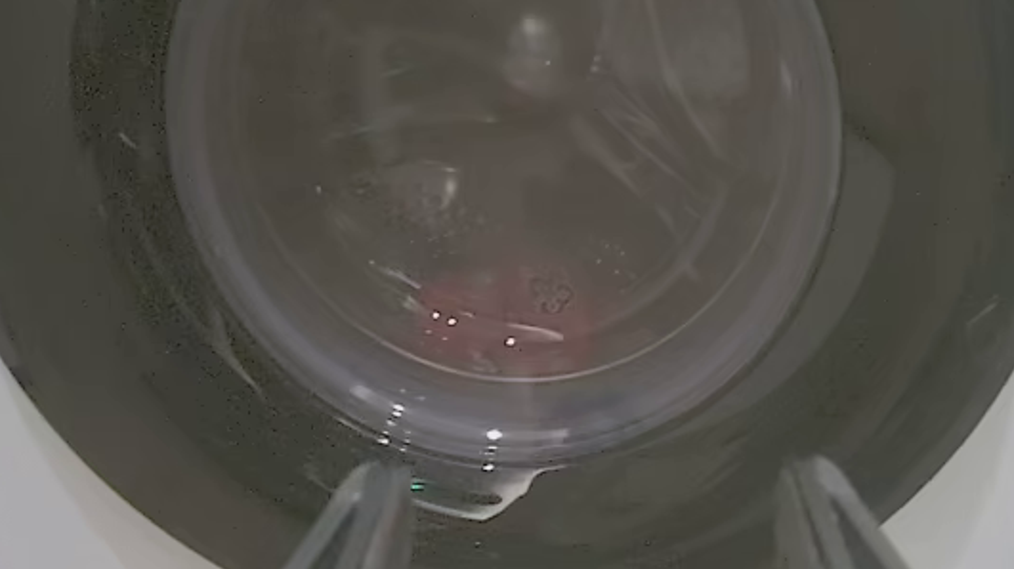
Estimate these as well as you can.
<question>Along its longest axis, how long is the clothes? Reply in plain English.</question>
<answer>Roughly 94 millimetres at its longest.</answer>
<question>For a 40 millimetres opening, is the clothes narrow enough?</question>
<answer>Nope</answer>
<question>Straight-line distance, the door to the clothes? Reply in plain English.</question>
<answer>About 98 millimetres apart.</answer>
